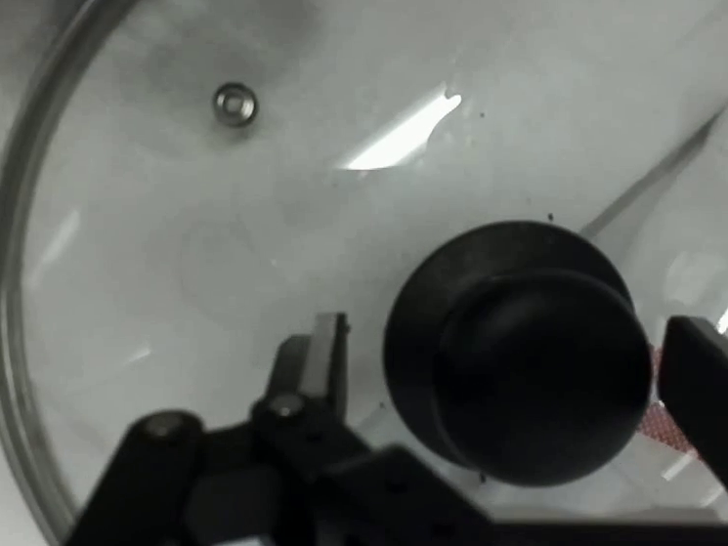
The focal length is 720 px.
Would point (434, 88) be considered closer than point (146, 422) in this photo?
No

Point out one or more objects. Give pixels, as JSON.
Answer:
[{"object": "clear glass lid", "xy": [331, 238]}]

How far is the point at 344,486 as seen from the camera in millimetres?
93

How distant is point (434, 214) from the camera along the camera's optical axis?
20.0 cm

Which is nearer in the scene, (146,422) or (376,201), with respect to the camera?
(146,422)

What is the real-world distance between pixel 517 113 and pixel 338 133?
50 millimetres

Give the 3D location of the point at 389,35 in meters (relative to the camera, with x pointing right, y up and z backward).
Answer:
(0.007, 0.063, -0.190)

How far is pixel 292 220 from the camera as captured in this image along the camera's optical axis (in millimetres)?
197

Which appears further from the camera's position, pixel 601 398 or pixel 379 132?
pixel 379 132

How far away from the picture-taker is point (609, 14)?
7.69 inches

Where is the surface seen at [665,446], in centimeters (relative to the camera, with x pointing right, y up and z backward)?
(9.2, -5.3, -21.9)

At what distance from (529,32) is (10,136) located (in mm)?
139

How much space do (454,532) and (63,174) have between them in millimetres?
149

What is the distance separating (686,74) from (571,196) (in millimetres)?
47

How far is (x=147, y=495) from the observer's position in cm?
9.7

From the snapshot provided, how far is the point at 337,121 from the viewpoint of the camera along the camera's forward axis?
193mm

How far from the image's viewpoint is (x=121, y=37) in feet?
0.603

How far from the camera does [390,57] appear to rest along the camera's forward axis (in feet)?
0.628
